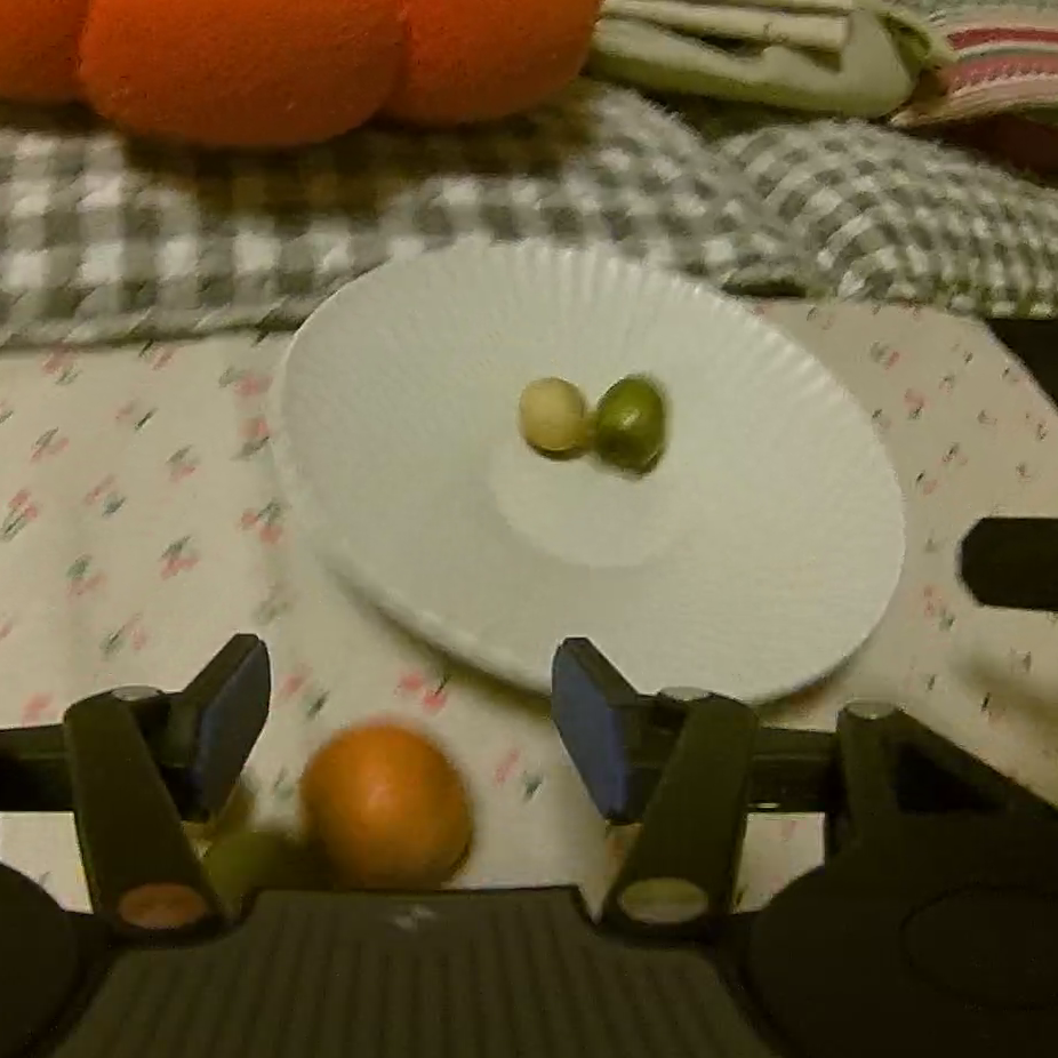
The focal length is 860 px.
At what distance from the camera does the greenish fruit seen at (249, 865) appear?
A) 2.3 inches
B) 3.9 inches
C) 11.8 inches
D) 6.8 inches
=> D) 6.8 inches
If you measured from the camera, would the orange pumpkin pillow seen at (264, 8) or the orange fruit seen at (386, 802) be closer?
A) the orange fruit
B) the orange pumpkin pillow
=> A) the orange fruit
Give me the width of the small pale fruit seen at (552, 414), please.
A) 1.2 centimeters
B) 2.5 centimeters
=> B) 2.5 centimeters
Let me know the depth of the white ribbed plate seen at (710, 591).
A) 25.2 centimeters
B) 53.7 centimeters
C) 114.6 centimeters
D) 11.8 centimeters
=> A) 25.2 centimeters
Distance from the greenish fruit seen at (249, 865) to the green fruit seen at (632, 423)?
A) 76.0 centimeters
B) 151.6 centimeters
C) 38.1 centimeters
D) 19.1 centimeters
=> D) 19.1 centimeters
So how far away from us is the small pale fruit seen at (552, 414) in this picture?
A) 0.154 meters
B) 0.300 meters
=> B) 0.300 meters
